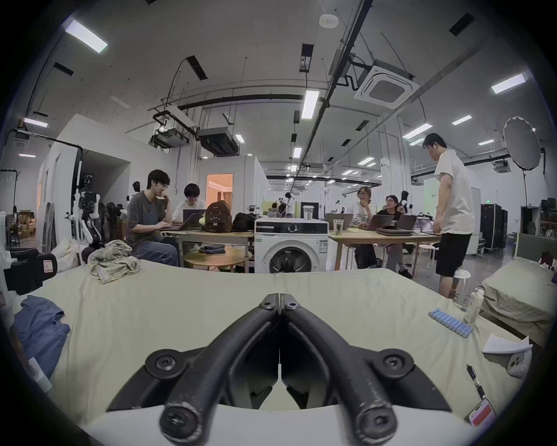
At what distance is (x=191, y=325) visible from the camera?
39.0 centimetres

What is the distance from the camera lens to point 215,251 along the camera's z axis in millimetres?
1823

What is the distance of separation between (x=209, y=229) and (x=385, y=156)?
685.5 cm

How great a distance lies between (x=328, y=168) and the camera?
8.130m

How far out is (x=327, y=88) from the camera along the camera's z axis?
3024 millimetres

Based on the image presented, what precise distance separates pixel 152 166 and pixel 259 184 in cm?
435.5

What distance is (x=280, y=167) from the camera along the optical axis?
809.7 cm

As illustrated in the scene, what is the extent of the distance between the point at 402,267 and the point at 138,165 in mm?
6653

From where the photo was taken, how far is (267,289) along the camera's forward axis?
691mm

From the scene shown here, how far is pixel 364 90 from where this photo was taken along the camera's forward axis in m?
2.161

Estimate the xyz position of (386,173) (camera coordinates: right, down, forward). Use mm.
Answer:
(4270, -1952, 5408)

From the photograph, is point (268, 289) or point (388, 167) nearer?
point (268, 289)

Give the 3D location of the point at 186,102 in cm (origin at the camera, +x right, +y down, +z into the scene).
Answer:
(-309.9, -406.4, 400.2)

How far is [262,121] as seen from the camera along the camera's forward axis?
21.133 feet

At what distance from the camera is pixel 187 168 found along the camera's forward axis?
5.305m

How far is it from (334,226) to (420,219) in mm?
1258

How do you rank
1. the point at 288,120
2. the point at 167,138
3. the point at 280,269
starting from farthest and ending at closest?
the point at 288,120 → the point at 167,138 → the point at 280,269

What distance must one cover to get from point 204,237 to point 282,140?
7.532m

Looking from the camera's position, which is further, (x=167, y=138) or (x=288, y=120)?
(x=288, y=120)

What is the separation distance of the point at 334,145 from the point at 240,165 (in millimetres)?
5252

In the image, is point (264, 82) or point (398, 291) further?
point (264, 82)

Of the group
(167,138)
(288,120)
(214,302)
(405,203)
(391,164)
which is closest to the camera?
(214,302)

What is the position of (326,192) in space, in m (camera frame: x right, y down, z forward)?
(2.403, -1.529, 7.979)
